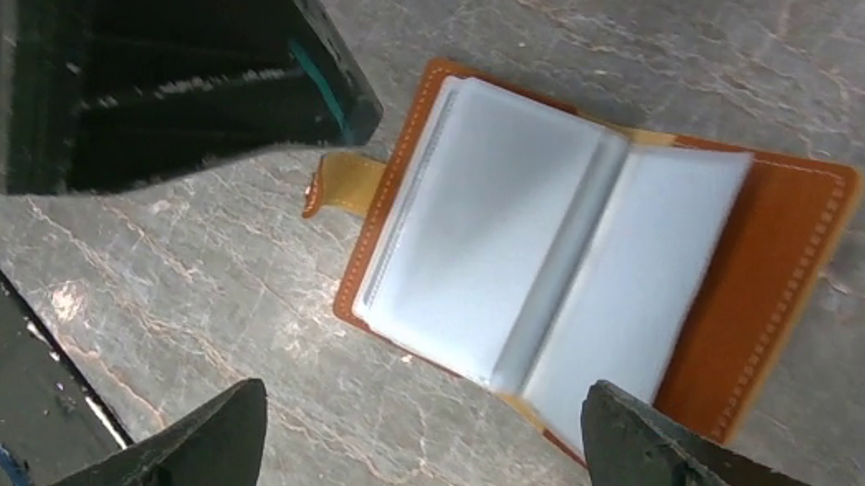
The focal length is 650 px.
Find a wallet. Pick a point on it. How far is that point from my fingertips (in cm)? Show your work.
Where the fingertips would meet: at (421, 396), depth: about 14.9 cm
Wallet: at (549, 247), depth: about 21.6 cm
Forward = object depth - fingertip depth = 21.6 - 14.9 = 6.7 cm
Right of the fingertips: about 4.2 cm
Down from the fingertips: about -4.2 cm
Distance = sqrt(forward^2 + right^2 + down^2) = sqrt(6.7^2 + 4.2^2 + (-4.2)^2) = 9.0 cm
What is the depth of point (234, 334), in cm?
27.1
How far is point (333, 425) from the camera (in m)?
0.261
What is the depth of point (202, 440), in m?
0.108
